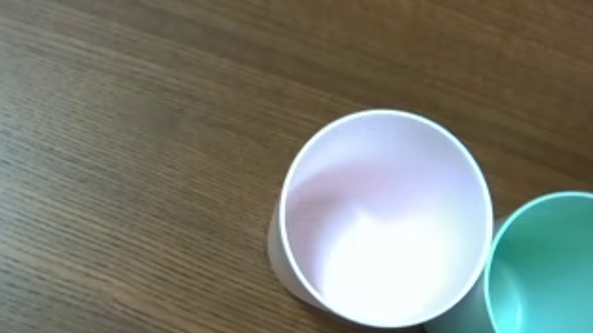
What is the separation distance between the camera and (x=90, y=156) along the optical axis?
0.925 feet

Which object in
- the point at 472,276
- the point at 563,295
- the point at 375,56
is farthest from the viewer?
the point at 375,56

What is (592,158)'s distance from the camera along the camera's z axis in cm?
33.6

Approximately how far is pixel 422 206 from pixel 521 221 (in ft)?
0.121

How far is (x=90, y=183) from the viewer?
27.9cm

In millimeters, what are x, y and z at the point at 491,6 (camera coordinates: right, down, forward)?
(102, -84, 347)

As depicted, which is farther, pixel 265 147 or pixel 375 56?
pixel 375 56

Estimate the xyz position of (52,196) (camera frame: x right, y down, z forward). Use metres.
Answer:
(-0.112, 0.014, 0.273)

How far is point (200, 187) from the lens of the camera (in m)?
0.289

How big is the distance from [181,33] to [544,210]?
18.3 cm

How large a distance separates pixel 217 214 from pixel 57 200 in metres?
0.073

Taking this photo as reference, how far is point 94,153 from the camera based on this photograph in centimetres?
28.3

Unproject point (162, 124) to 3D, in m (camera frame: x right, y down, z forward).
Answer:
(-0.064, -0.020, 0.293)

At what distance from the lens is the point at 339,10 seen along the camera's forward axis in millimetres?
328

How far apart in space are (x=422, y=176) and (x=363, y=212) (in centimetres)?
5.6

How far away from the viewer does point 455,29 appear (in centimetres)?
33.9

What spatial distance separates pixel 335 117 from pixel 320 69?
0.084 ft

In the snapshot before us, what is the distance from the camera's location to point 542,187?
0.326 meters

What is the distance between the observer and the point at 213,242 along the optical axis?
0.283 metres

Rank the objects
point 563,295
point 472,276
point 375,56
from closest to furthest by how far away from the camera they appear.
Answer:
1. point 472,276
2. point 563,295
3. point 375,56

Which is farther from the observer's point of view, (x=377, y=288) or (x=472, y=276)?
(x=377, y=288)

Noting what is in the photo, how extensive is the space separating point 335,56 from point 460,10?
7.5 cm
